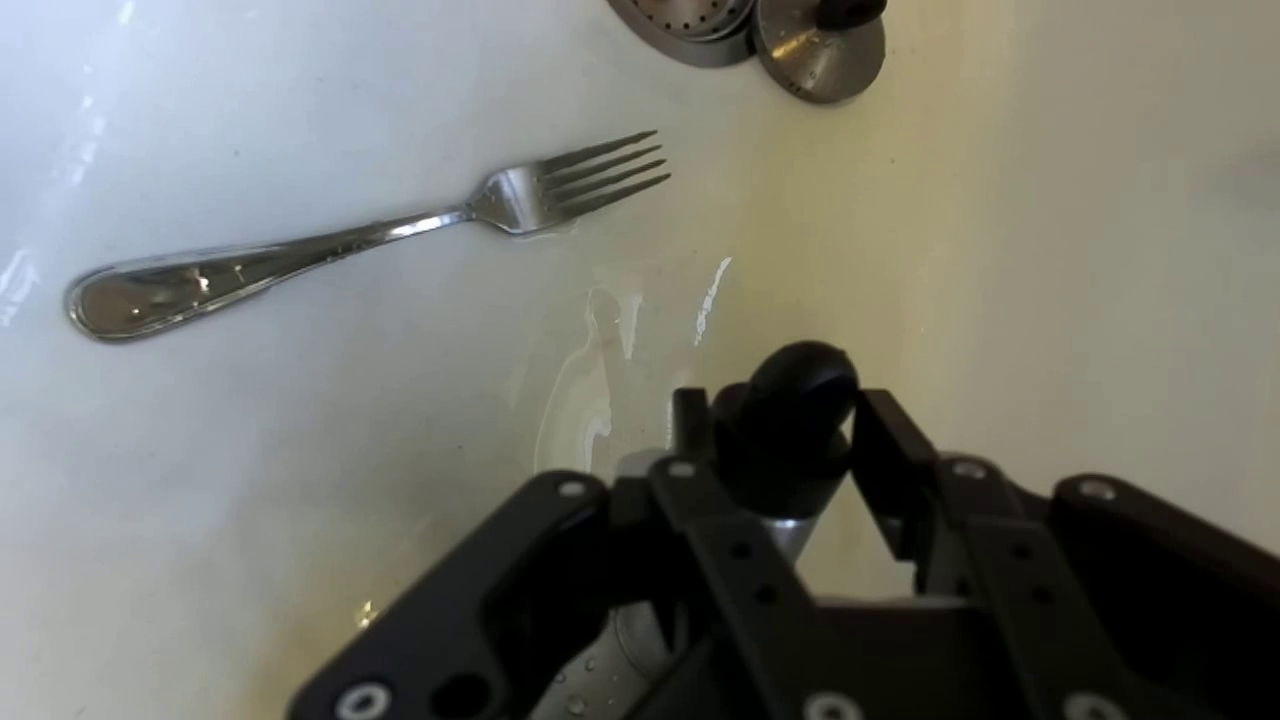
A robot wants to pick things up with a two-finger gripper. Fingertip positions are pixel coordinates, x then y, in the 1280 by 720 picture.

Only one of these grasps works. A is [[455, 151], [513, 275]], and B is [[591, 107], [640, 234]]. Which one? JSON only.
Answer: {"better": "B", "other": "slips"}

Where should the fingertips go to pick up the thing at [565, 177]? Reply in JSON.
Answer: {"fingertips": [[531, 117], [613, 248]]}

